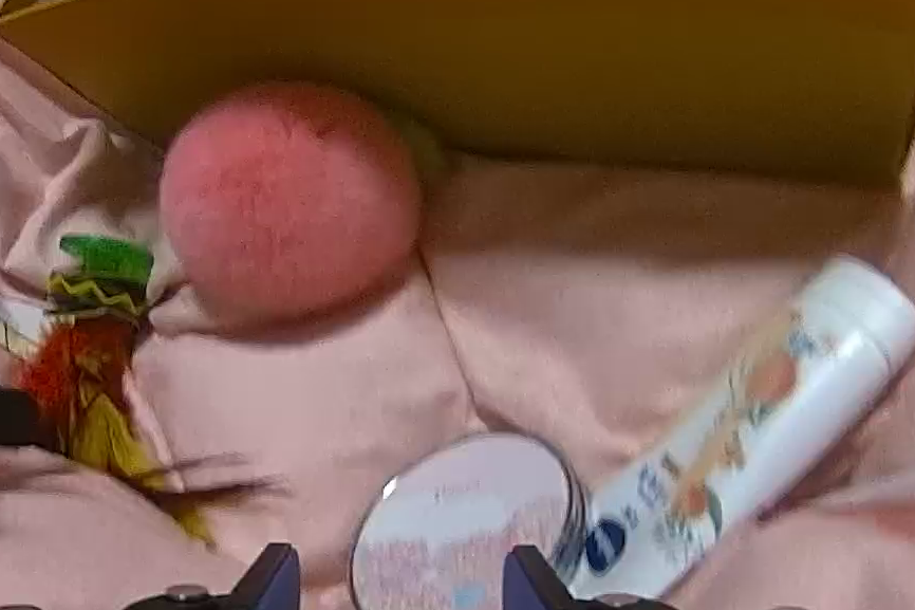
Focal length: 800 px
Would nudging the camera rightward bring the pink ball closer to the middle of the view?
no
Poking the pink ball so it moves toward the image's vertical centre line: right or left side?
left
